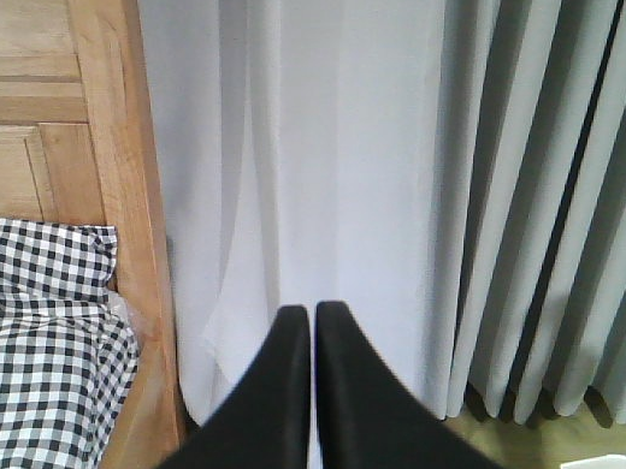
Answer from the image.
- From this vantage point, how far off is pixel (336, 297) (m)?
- 0.967 metres
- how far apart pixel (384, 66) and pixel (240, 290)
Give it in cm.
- 41.2 centimetres
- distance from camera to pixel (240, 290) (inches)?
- 37.6 inches
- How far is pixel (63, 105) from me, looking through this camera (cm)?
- 72.8 centimetres
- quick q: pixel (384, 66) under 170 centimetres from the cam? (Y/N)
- Y
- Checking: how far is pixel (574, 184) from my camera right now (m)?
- 1.004 metres
